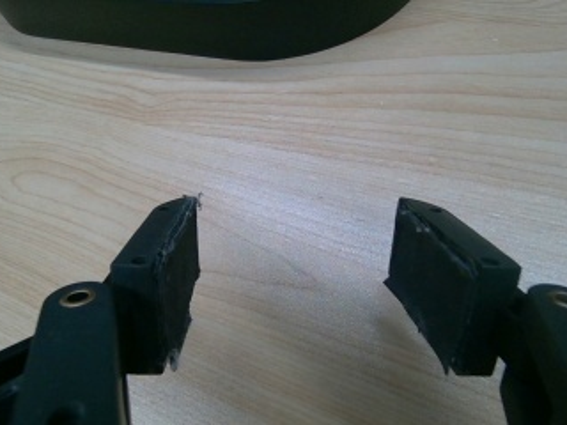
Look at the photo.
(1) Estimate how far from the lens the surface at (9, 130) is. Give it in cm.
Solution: Around 19.4 cm.
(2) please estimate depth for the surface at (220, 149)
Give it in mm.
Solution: Its depth is about 161 mm.
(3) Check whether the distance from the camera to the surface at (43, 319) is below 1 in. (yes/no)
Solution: No
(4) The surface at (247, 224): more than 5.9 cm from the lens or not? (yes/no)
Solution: Yes
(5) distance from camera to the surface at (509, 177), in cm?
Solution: The surface at (509, 177) sits about 13.2 cm away.
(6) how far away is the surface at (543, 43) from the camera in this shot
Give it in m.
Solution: Close to 0.159 m.
